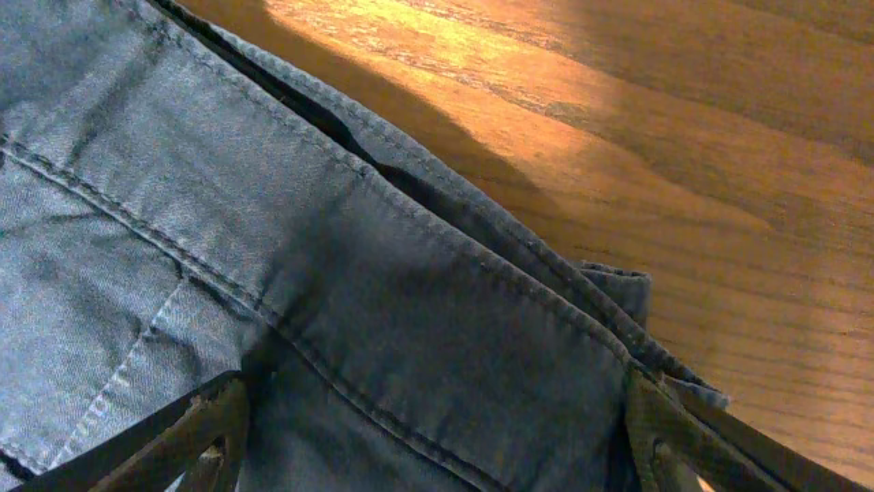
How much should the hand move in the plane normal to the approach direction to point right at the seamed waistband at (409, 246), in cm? 0.5 left, 2.9 up
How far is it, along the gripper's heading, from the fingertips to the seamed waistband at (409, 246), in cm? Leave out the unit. 1.9
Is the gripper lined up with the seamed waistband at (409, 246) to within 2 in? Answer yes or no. yes
